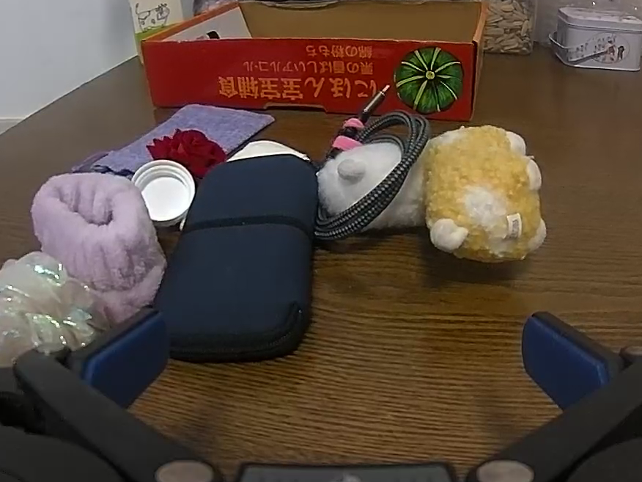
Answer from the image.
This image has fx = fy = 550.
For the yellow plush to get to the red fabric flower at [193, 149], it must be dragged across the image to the left.
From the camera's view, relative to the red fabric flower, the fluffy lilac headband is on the left.
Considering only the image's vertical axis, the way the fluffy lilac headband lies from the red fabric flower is down.
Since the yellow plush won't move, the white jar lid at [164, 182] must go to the right in the image to meet it.
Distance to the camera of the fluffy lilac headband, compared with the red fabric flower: closer.
